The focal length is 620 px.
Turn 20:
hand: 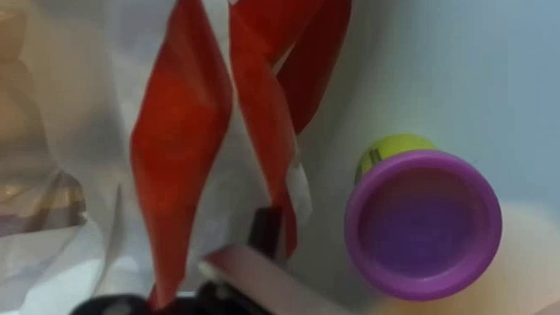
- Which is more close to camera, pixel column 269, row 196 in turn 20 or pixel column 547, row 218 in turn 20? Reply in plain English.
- Pixel column 269, row 196 in turn 20 is nearer the lens.
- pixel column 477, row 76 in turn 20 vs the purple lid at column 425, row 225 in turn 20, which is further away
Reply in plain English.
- Farther: pixel column 477, row 76 in turn 20
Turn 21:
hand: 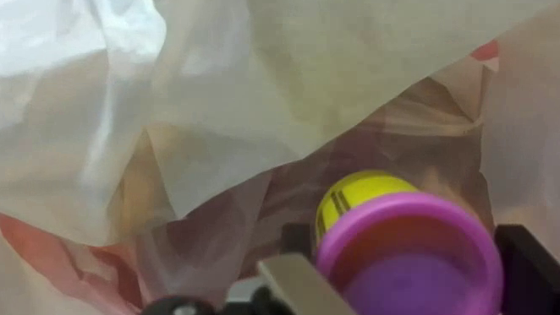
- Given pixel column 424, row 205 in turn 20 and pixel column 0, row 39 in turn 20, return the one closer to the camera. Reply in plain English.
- The nearer one is pixel column 424, row 205 in turn 20.
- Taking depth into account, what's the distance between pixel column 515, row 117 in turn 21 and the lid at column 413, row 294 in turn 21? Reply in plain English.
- Just about 0.109 metres.
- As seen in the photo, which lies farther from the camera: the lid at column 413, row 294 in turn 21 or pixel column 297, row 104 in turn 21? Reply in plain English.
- It would be pixel column 297, row 104 in turn 21.
